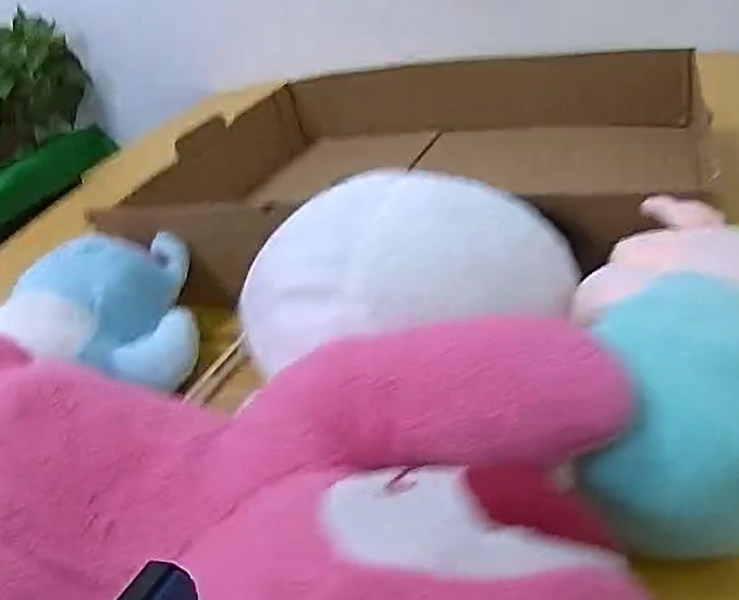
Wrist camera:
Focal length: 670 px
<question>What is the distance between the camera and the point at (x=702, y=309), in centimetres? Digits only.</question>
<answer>21</answer>
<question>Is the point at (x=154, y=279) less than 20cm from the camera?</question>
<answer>No</answer>
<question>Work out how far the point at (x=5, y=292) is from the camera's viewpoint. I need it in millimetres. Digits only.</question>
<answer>639</answer>
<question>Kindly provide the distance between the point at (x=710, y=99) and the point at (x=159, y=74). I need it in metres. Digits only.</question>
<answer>1.02</answer>
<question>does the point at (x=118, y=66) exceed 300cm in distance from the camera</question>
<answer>No</answer>
